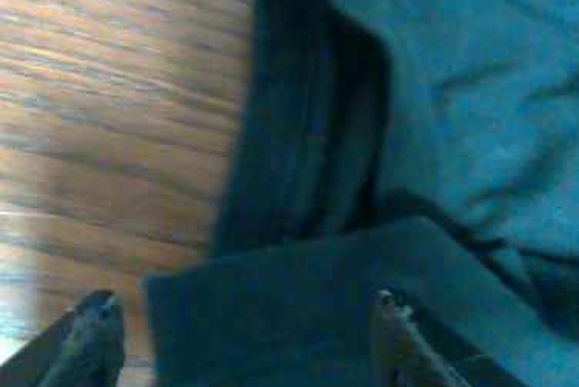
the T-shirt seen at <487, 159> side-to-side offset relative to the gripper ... Right by 6 cm.
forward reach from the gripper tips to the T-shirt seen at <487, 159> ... 5 cm.
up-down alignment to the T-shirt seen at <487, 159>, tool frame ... Up by 1 cm.
